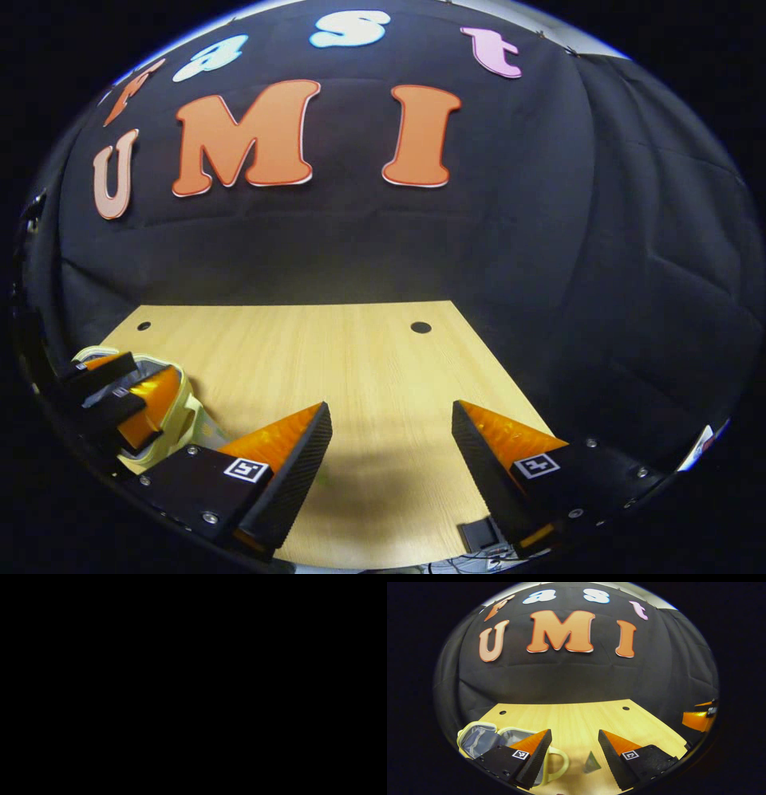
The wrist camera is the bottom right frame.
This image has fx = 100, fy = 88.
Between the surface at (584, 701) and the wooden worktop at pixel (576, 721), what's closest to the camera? the wooden worktop at pixel (576, 721)
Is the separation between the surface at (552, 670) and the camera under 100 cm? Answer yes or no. yes
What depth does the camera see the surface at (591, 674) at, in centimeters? 61 cm
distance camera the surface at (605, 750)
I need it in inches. 4 in
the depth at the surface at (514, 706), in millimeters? 600 mm
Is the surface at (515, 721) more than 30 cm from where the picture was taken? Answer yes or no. yes
